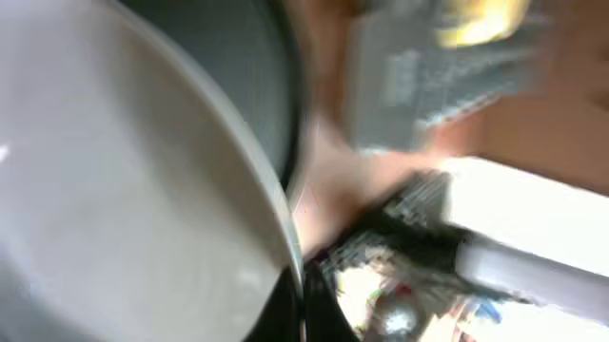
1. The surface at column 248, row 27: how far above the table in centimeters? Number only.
0.0
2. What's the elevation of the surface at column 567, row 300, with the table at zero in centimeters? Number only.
28.4
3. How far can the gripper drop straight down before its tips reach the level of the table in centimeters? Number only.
18.9
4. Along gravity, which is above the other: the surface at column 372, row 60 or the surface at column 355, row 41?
surface at column 372, row 60
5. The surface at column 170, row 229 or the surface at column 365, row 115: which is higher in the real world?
surface at column 170, row 229
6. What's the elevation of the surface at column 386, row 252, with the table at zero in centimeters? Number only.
5.4
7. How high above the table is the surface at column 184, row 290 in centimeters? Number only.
13.6
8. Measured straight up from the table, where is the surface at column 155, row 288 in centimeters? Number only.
12.5
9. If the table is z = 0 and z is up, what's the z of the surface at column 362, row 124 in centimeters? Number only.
2.3
